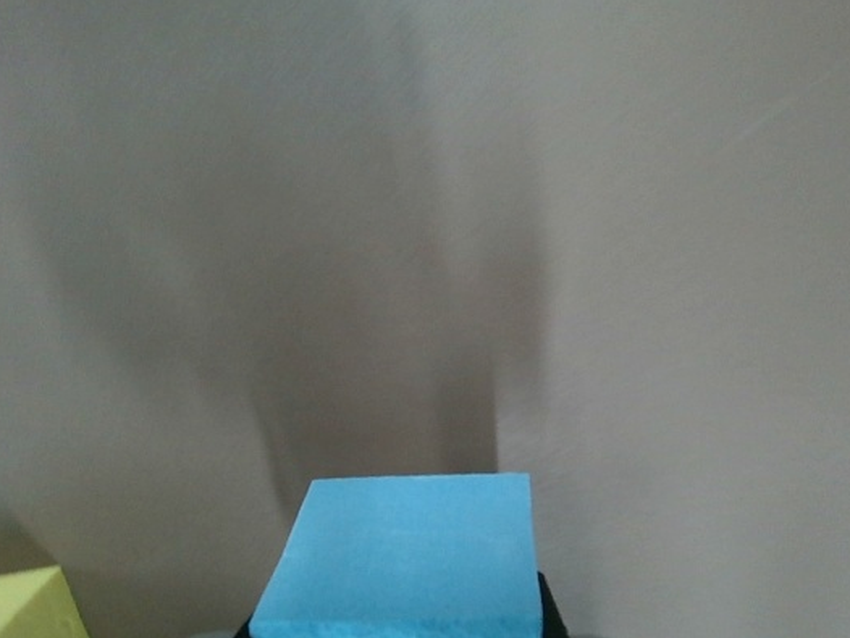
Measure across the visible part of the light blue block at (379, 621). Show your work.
Physical size ≈ 5.8 cm
Endpoints: (251, 621), (540, 621)
Size in the image = 540 - 251 = 289 px
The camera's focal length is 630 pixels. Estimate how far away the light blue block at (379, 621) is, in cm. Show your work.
Distance = focal length · physical size / size in the image = 630 · 5.8 / 289 = 12.6 cm
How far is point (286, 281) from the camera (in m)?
0.18
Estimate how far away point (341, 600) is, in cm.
12.9
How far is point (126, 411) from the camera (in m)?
0.19
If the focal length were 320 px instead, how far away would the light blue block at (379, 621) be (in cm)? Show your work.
Distance = focal length · physical size / size in the image = 320 · 5.8 / 289 = 6.4 cm
